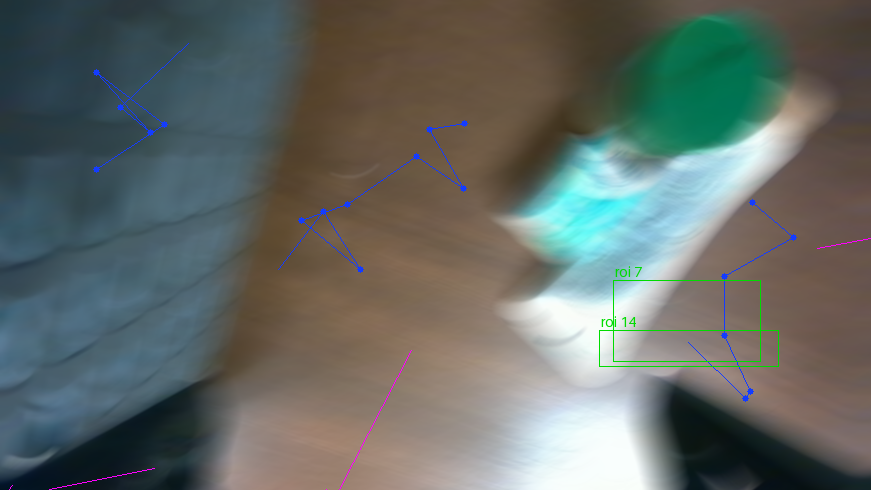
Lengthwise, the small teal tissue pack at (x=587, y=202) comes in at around 74 millimeters.
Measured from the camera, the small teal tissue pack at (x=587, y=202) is 278 millimeters away.
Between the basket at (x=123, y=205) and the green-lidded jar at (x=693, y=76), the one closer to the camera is the basket.
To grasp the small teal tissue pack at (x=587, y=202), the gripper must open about 49 millimeters.
